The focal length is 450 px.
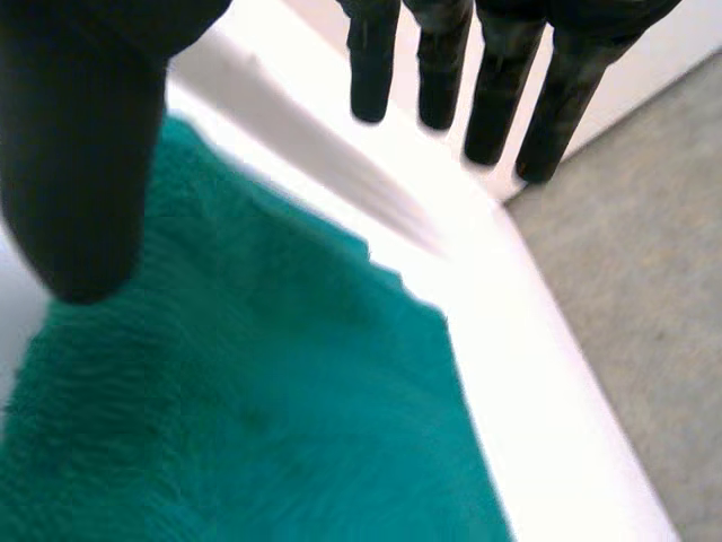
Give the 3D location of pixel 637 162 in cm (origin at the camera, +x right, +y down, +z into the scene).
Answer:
(44.8, -16.8, 70.3)

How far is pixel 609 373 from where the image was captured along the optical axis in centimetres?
60.4

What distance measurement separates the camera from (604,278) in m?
0.66

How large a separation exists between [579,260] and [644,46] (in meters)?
0.33

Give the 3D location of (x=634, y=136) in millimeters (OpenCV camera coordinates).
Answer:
(457, -216, 725)

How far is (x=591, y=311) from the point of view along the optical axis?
25.90 inches

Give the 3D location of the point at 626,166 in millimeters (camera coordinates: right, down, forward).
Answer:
(437, -163, 715)

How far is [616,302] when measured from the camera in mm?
638

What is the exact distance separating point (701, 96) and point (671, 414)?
1.587ft

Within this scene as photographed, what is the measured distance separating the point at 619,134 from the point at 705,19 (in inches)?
7.15

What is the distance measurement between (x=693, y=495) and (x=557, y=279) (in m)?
0.33

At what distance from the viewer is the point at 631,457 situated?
0.53 meters

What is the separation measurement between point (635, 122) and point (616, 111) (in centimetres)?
3.9

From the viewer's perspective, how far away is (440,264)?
1.540 ft

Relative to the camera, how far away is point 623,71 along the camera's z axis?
0.68 metres

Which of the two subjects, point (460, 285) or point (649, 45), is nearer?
point (460, 285)

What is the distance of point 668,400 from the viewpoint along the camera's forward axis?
0.54 m

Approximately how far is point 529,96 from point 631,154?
197mm

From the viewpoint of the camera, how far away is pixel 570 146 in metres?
0.77
